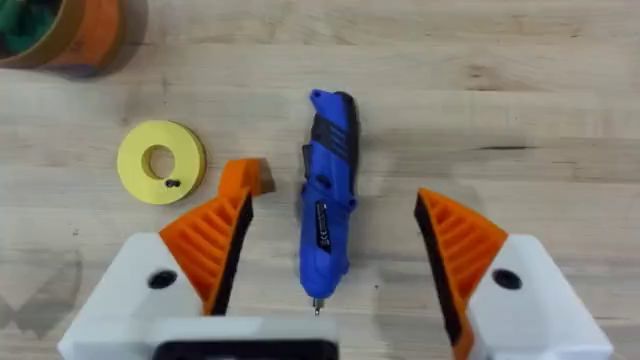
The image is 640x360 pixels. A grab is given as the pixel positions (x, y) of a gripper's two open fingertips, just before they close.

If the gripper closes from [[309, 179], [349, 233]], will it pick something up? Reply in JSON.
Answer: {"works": false, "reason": "too_narrow"}

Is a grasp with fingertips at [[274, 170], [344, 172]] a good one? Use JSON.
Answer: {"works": false, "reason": "finger_hits_object"}

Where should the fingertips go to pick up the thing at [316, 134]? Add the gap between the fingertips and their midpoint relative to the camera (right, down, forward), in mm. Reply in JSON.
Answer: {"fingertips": [[292, 191], [367, 192]], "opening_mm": 77, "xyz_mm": [6, 18, 374]}

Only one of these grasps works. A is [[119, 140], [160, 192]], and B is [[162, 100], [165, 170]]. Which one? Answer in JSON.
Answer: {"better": "B", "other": "finger_hits_object"}

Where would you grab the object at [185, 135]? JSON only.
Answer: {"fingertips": [[164, 111], [165, 159]]}

